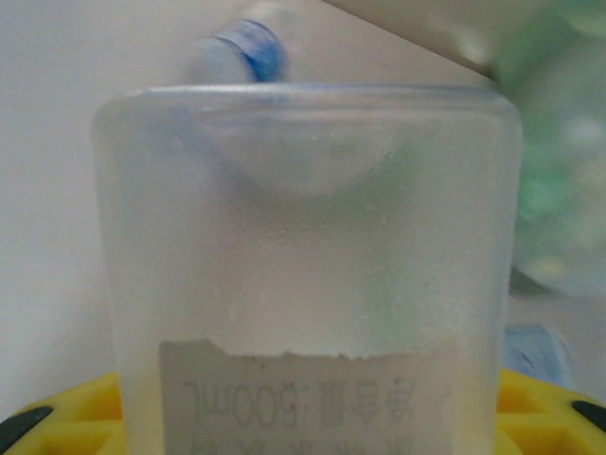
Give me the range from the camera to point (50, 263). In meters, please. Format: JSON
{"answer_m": 0.231}
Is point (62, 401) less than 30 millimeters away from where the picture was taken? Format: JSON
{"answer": false}
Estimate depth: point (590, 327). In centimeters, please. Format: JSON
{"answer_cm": 44.8}
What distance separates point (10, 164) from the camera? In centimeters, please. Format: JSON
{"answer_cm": 24.2}
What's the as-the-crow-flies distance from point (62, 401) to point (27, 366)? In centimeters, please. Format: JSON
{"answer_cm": 19.0}
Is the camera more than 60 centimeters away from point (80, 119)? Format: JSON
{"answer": false}
